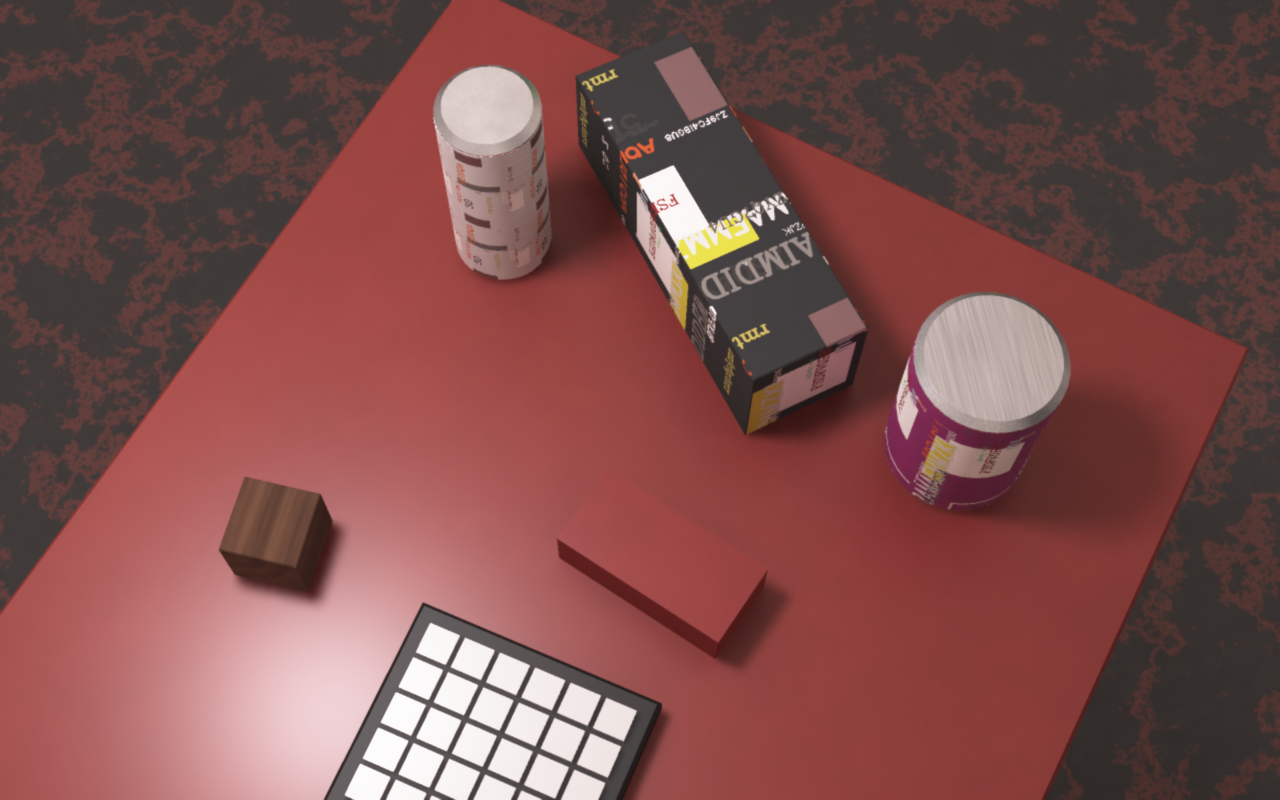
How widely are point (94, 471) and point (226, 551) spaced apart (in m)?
0.983

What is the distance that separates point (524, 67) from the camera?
1.008m

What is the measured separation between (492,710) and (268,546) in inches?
5.35

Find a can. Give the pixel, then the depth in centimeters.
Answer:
(495,170), 84.3 centimeters

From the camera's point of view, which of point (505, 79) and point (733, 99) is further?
point (733, 99)

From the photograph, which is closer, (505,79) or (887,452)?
(505,79)

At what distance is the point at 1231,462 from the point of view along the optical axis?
5.818 feet

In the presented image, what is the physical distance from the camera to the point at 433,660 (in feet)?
2.774

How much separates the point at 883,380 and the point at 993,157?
1.064m

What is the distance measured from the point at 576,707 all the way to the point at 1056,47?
1.377m

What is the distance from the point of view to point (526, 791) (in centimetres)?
82.0

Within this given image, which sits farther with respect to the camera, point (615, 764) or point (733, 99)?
point (733, 99)

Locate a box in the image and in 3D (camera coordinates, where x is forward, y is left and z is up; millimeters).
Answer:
(718,233), at (884, -40, 85)

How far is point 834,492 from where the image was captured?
35.42 inches

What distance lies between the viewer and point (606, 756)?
82.4cm

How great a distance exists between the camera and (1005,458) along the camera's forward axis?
0.831 m

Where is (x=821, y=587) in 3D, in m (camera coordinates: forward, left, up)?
(0.878, -0.093, -0.096)

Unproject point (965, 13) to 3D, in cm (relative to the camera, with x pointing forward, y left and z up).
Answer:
(200.5, -37.9, 45.0)

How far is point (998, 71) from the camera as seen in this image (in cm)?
197.1
